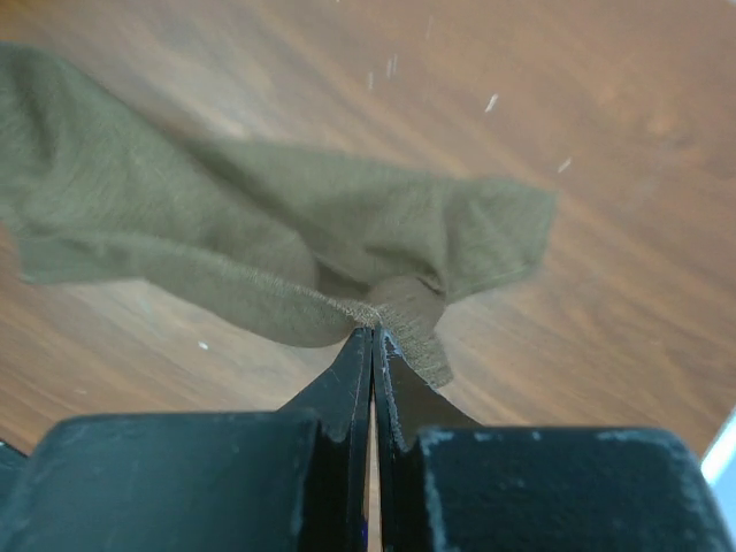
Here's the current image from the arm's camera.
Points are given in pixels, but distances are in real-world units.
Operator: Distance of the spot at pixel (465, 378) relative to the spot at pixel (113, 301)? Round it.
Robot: Around 31 cm
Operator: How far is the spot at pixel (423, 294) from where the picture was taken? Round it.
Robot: Around 39 cm
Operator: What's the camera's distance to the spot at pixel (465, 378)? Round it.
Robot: Around 40 cm
